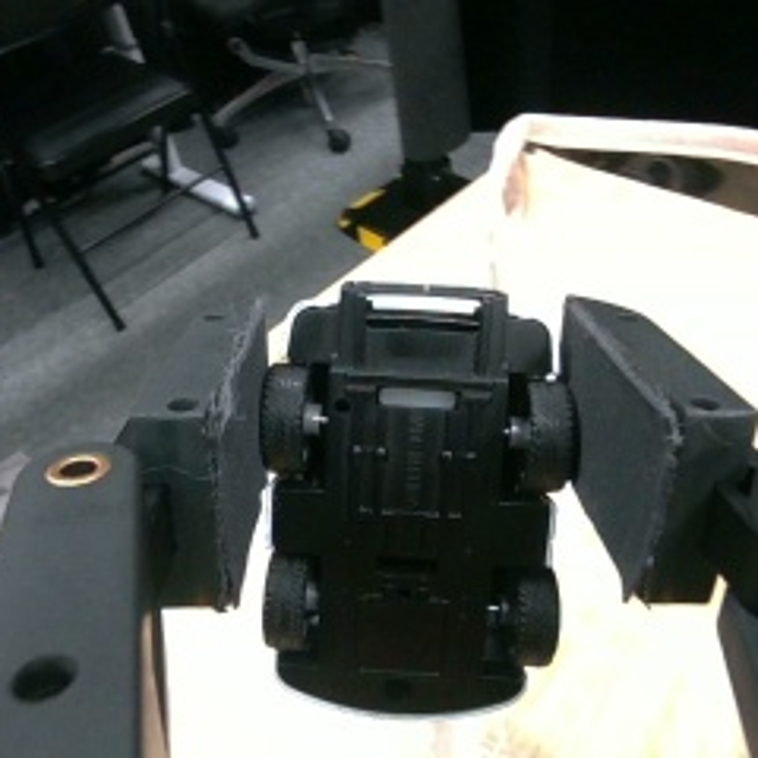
The black toy car lies at roughly 0.102 m from the camera.
A grasp on the black toy car requires a jaw opening of about 0.043 m.
The real-world length of the black toy car comes to approximately 0.071 m.
